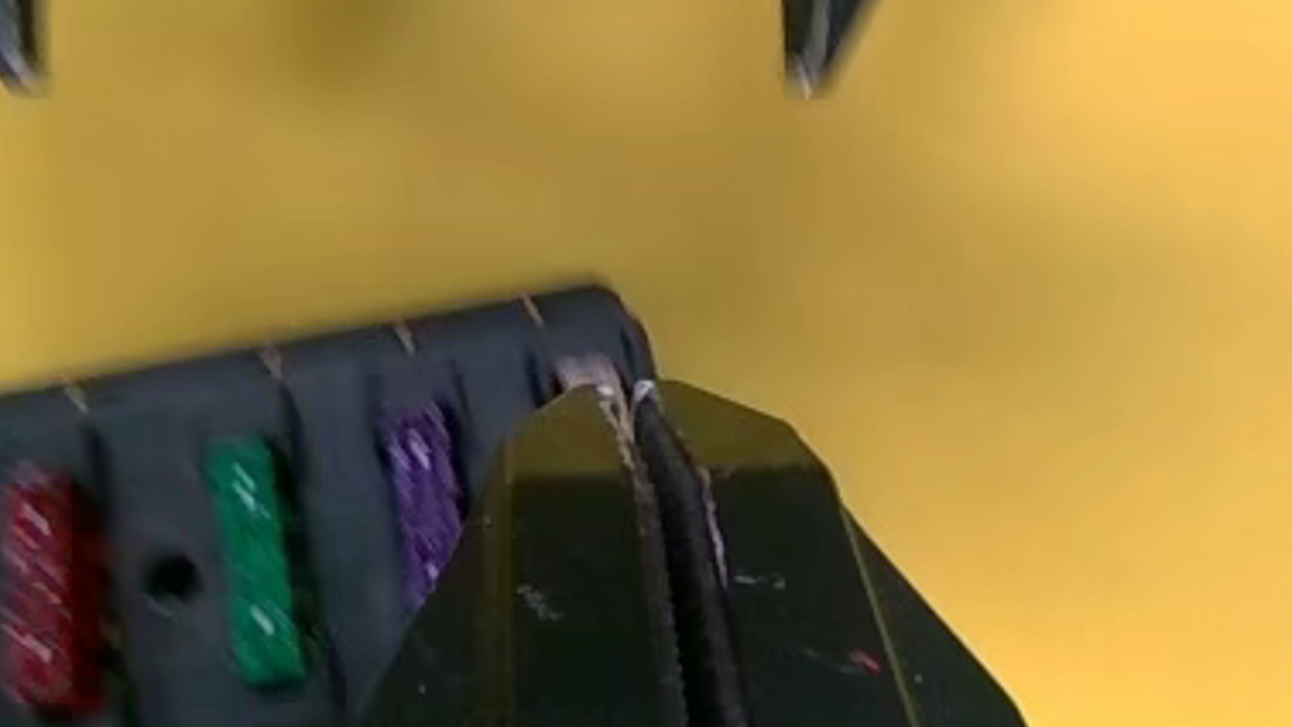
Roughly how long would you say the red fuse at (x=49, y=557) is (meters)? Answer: 0.020m.
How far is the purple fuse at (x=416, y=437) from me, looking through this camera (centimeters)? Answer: 11.9cm.
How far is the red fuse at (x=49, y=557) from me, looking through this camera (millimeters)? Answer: 112mm.
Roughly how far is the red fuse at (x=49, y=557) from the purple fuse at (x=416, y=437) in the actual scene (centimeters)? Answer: 3.3cm.
